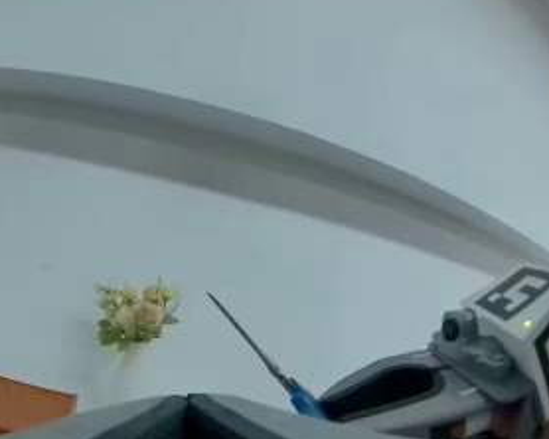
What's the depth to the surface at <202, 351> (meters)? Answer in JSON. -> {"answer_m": 0.744}
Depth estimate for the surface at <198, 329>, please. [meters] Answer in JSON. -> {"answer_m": 0.743}
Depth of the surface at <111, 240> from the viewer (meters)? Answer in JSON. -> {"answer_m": 0.671}
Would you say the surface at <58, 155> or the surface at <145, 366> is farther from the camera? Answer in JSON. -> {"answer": "surface at <58, 155>"}
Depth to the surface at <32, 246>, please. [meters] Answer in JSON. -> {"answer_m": 0.589}
